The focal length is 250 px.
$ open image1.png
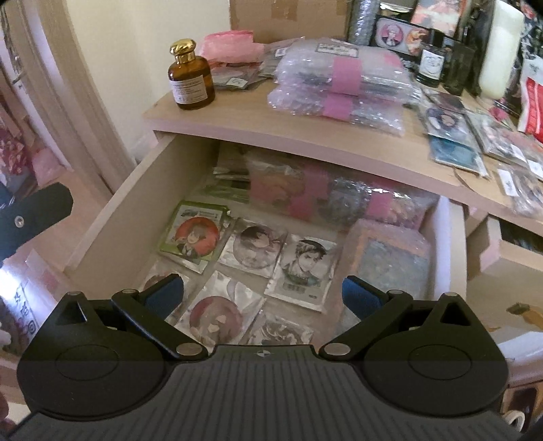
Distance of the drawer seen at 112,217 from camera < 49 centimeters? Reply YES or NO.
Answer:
YES
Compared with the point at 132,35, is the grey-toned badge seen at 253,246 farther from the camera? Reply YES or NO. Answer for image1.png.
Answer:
NO
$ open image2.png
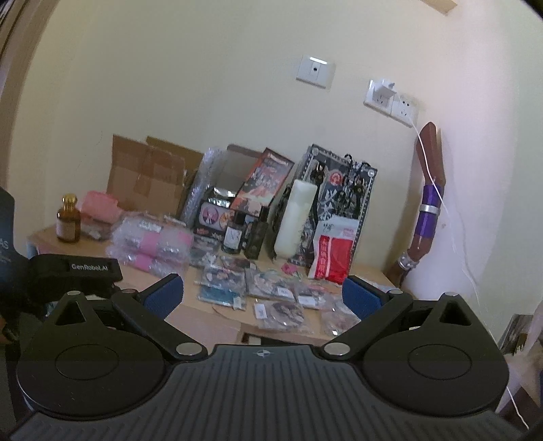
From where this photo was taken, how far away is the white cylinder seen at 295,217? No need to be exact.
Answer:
Roughly 57 centimeters
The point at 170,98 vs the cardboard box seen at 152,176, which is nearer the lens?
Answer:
The cardboard box seen at 152,176
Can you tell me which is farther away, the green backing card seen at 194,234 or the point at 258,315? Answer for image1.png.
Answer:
The green backing card seen at 194,234
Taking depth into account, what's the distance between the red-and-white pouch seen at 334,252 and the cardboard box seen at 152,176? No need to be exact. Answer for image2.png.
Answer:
Roughly 48 centimeters
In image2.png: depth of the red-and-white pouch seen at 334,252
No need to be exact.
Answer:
Roughly 57 centimeters
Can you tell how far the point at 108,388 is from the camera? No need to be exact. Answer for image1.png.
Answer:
Roughly 4 centimeters
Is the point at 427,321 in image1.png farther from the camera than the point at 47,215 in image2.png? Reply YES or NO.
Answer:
NO
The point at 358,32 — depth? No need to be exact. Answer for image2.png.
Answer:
Roughly 61 centimeters
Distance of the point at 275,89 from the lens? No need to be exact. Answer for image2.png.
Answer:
Roughly 67 centimeters
